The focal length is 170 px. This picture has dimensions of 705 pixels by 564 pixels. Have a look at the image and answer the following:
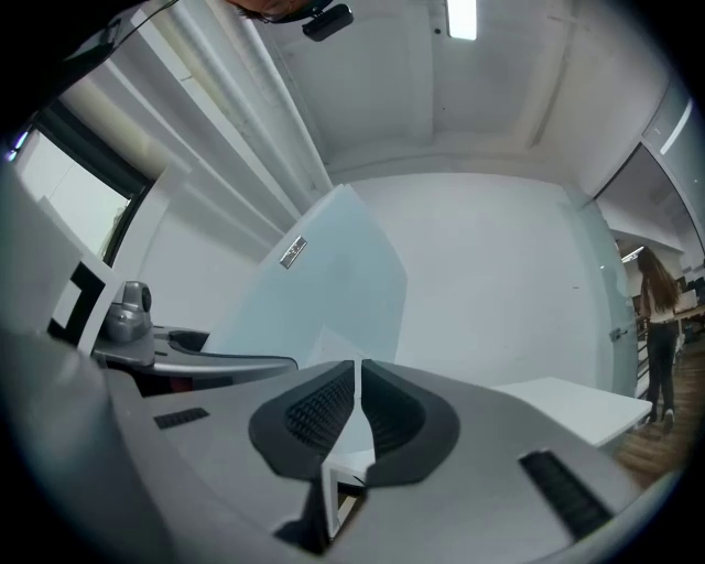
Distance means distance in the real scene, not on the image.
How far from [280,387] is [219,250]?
1.017 meters

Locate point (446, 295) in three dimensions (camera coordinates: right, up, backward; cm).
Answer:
(53.4, -9.1, -88.3)

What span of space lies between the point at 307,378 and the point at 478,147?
7.908ft

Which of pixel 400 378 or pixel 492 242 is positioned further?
pixel 492 242

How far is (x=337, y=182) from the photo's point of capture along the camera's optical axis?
4.873 ft

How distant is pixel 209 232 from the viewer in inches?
27.06

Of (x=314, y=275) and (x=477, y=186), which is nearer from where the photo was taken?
(x=314, y=275)

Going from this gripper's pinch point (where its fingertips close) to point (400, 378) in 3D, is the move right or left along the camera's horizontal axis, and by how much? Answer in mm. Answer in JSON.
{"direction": "right", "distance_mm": 29}

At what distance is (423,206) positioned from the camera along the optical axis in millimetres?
1089

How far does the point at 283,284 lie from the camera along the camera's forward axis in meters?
0.141

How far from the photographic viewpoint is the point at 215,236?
72.6 centimetres

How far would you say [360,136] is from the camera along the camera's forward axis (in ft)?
5.046

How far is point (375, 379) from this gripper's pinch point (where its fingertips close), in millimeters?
32

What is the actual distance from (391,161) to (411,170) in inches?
11.74

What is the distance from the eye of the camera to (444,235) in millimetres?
990

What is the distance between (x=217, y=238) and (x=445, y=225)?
1.390 m

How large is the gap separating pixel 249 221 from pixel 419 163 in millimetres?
1576

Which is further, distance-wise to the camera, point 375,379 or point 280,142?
point 280,142

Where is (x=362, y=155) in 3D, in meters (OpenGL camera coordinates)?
(0.099, 1.350, -1.561)

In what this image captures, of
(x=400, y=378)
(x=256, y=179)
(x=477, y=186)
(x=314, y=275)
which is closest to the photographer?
(x=400, y=378)

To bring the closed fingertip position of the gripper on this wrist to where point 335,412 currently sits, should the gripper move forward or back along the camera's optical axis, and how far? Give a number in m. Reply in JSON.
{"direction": "back", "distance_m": 0.028}

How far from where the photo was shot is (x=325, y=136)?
1.560 m

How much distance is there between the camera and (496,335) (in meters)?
0.743

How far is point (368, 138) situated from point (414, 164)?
2.229ft

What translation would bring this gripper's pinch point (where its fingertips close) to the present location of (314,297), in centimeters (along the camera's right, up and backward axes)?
(-3.1, 3.6, -5.2)

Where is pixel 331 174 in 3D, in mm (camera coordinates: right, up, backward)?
(-237, 1099, -1556)

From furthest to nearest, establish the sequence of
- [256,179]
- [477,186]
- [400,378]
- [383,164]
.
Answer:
1. [383,164]
2. [477,186]
3. [256,179]
4. [400,378]
